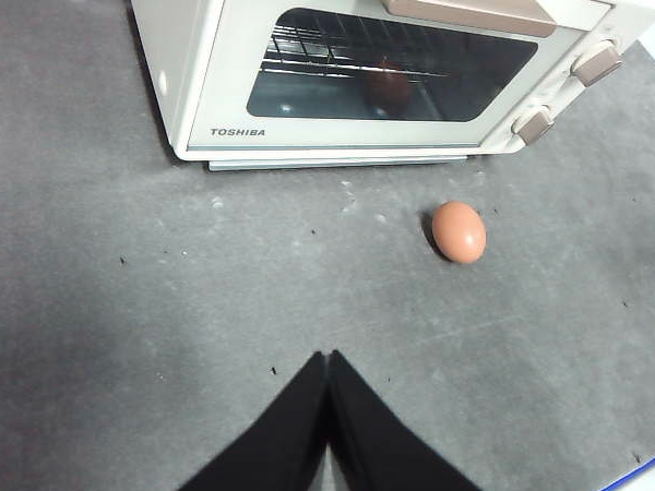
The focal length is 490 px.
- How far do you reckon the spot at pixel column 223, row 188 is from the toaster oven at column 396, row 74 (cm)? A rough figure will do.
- approximately 16 centimetres
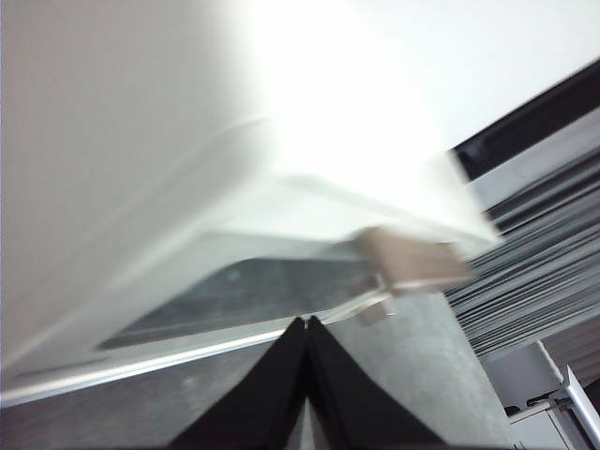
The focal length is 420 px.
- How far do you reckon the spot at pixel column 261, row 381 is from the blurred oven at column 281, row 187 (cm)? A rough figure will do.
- approximately 4 centimetres
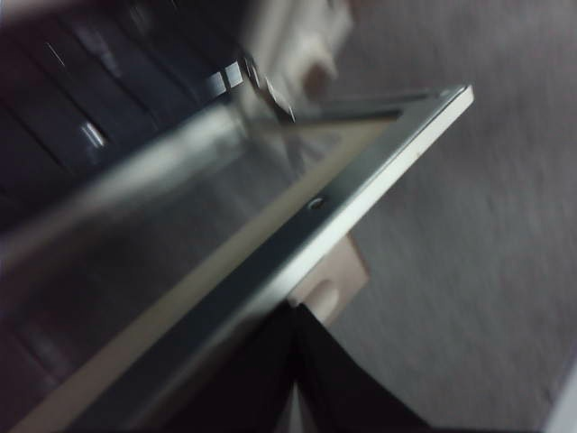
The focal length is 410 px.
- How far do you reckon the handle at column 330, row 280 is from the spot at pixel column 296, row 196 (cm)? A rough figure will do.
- approximately 3 centimetres
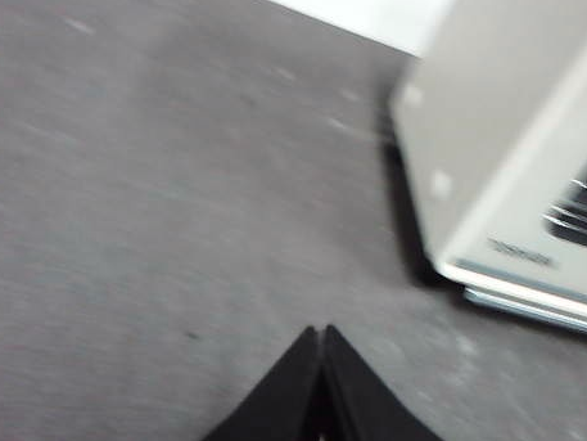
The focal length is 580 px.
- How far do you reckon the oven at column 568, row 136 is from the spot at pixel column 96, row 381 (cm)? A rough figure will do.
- approximately 23 centimetres
